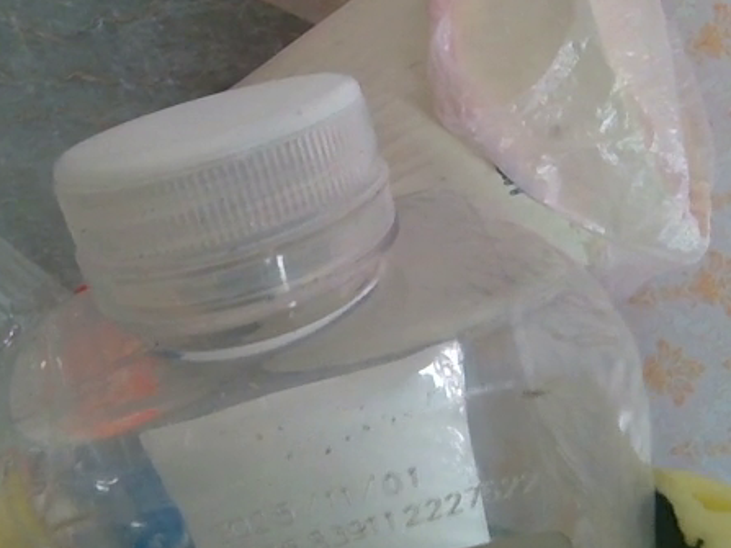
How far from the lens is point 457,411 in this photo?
0.077 metres

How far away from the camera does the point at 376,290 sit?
92 millimetres

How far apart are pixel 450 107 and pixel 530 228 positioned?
0.089 meters

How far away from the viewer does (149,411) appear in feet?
0.254

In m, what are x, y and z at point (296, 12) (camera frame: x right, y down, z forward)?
(-0.071, -0.268, 0.651)

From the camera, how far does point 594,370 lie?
81 mm

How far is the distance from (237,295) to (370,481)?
3.0 centimetres

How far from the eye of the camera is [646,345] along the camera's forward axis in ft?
2.056

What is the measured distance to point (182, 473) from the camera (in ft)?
0.237

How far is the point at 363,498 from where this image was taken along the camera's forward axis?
0.239ft

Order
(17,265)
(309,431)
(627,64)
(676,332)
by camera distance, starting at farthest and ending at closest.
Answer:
(676,332), (627,64), (17,265), (309,431)

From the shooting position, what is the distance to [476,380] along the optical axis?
3.08 inches

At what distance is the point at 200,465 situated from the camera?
0.238ft

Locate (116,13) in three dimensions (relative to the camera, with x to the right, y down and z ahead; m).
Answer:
(-0.183, -0.192, 0.458)

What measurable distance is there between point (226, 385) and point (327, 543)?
0.022m

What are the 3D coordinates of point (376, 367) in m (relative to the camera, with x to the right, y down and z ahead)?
(0.001, 0.011, 0.078)

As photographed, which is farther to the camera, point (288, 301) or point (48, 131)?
point (48, 131)

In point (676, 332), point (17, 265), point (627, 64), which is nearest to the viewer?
point (17, 265)

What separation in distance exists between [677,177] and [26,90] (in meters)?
0.376

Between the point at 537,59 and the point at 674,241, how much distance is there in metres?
0.135

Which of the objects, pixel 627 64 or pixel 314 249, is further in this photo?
pixel 627 64

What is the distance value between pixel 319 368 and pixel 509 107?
0.888 ft

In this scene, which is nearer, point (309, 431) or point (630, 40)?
point (309, 431)
